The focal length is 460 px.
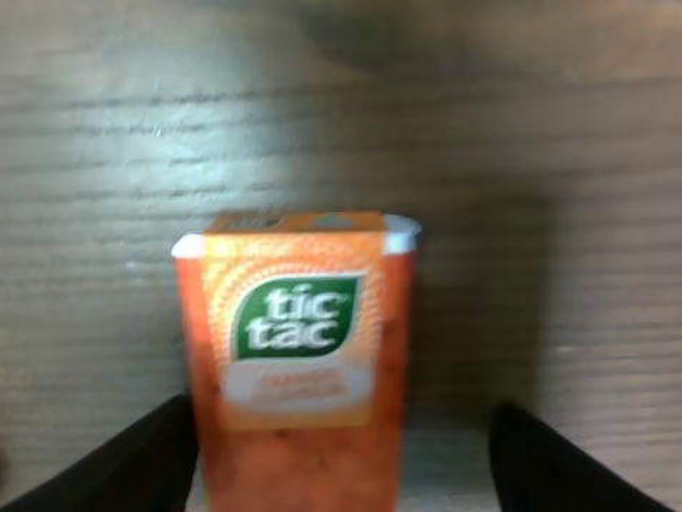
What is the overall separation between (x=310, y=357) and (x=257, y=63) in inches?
2.00

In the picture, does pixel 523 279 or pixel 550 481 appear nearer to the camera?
pixel 550 481

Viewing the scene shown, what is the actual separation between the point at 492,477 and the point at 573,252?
0.045 m

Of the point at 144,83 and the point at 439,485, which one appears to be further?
the point at 439,485

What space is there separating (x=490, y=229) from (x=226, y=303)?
5.1 centimetres

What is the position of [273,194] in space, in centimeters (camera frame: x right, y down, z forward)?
(-1.2, -1.1, 8.4)

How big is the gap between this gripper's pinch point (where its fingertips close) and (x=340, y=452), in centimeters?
1.2

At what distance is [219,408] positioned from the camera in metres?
0.081

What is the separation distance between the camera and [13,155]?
0.080 m

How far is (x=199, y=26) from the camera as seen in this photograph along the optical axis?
0.076 metres

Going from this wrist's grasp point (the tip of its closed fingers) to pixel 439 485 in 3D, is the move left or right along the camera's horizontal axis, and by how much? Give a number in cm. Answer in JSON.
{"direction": "right", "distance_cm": 2.4}

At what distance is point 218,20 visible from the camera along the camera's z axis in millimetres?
76

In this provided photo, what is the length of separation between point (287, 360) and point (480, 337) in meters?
0.041

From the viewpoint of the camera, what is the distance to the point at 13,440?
9.4 centimetres

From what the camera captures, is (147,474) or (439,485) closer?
(147,474)

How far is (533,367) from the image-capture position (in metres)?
0.097

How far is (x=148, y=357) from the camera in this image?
0.092m

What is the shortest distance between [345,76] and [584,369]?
77 millimetres

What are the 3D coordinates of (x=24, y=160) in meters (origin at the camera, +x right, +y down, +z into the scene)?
(-0.056, -0.017, 0.080)

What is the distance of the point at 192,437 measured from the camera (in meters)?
0.096

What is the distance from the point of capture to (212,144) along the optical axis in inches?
3.22

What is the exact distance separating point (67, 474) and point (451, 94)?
86 millimetres

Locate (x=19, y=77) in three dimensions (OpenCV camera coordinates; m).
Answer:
(-0.055, -0.030, 0.077)

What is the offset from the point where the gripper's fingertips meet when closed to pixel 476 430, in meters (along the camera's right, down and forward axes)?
(0.031, 0.002, 0.004)
